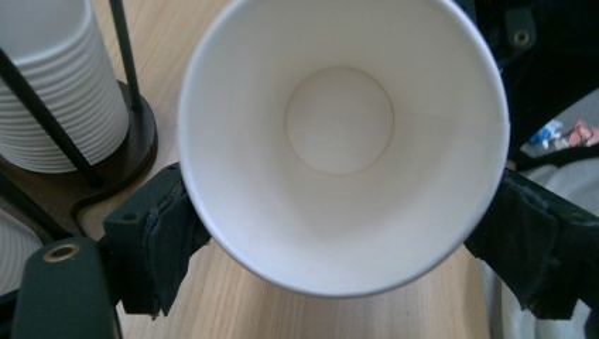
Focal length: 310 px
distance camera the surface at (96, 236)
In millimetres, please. I'd estimate 186 millimetres.
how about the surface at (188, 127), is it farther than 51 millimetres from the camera Yes
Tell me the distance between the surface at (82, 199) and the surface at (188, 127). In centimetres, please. They're about 16.2 centimetres apart.
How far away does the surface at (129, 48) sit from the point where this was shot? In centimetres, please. It's about 18.4 centimetres away.
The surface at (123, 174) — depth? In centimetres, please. Depth: 20.0 centimetres.
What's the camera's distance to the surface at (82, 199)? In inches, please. The depth is 7.3 inches.
